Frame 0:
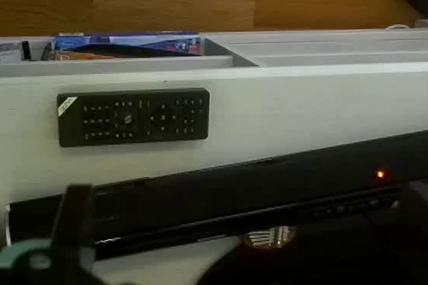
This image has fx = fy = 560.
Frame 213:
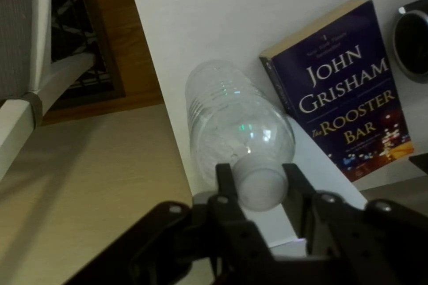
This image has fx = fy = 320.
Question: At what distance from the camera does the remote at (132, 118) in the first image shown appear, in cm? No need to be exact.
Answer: 58 centimeters

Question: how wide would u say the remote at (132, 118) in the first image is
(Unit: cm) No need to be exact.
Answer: 6 centimeters

